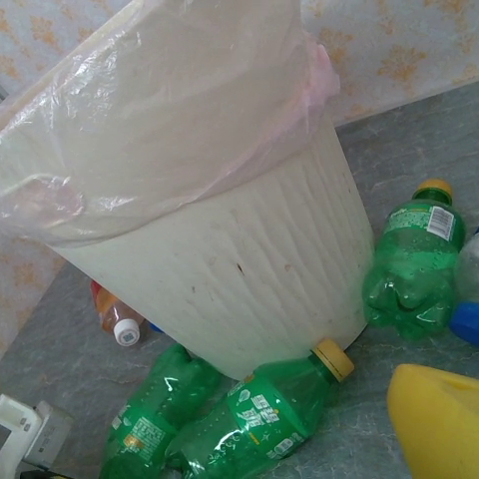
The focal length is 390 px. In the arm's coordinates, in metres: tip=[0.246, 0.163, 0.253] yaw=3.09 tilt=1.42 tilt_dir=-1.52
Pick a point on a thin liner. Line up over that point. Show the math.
Thin liner: at (128, 110)
Going straight down, the gripper lands: below the picture
Offset right in the picture ≈ -0.008 m
Offset up in the picture ≈ 0.119 m
Picture right, in the arm's axes = (cos(yaw), sin(yaw)) = (cos(3.09), sin(3.09)) = (-0.999, 0.052)
Picture up, in the arm's axes = (-sin(yaw), cos(yaw)) = (-0.052, -0.999)
Move = offset right * picture right + offset up * picture up = -0.008 * (-0.999, 0.052) + 0.119 * (-0.052, -0.999) = (0.002, -0.119) m
Goal = tip + move = (0.246, 0.163) + (0.002, -0.119) = (0.248, 0.044) m
Length of the move = sqrt(0.002^2 + (-0.119)^2) = 0.119 m
Lined up before the move (within 0.02 m)? 0.119 >= 0.02, so no
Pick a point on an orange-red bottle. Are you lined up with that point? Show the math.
Orange-red bottle: at (114, 314)
Going straight down, the gripper lands: below the picture
Offset right in the picture ≈ -0.248 m
Offset up in the picture ≈ 0.285 m
Picture right, in the arm's axes = (cos(yaw), sin(yaw)) = (cos(3.09), sin(3.09)) = (-0.999, 0.052)
Picture up, in the arm's axes = (-sin(yaw), cos(yaw)) = (-0.052, -0.999)
Move = offset right * picture right + offset up * picture up = -0.248 * (-0.999, 0.052) + 0.285 * (-0.052, -0.999) = (0.233, -0.298) m
Goal = tip + move = (0.246, 0.163) + (0.233, -0.298) = (0.479, -0.135) m
Length of the move = sqrt(0.233^2 + (-0.298)^2) = 0.378 m
Lined up (within 0.02 m)? 0.378 >= 0.02, so no
